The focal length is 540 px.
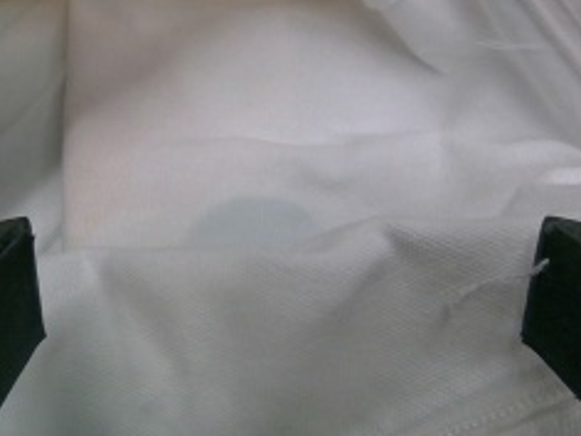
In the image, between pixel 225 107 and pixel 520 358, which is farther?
pixel 225 107

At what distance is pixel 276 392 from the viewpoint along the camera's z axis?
0.110 m

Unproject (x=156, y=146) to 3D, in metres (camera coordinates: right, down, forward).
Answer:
(-0.043, -0.023, 0.166)

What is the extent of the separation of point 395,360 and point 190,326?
42 millimetres

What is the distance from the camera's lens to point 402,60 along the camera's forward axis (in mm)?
222

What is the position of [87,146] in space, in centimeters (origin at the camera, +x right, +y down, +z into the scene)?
(-6.1, -2.1, 15.3)

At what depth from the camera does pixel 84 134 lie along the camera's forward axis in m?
0.156

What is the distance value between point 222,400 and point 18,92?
12.3 cm

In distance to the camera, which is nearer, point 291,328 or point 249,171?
point 291,328

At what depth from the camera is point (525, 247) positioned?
0.303ft

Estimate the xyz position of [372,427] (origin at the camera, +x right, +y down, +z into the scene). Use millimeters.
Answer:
(16, 41, 108)

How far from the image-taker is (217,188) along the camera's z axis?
6.62 inches

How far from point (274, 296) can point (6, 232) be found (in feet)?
0.172

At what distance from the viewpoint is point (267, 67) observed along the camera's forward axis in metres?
0.199

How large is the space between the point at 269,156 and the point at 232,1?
0.219 feet

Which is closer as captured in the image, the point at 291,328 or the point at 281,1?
the point at 291,328

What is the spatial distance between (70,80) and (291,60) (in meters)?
0.083

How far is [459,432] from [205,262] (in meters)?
0.058

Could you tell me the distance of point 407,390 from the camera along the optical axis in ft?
0.357

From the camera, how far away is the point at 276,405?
0.110 metres

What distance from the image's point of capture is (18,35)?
17.3cm

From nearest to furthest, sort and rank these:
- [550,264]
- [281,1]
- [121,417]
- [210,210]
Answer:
1. [550,264]
2. [121,417]
3. [210,210]
4. [281,1]

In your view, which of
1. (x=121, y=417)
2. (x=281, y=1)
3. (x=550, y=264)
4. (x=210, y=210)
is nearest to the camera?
(x=550, y=264)
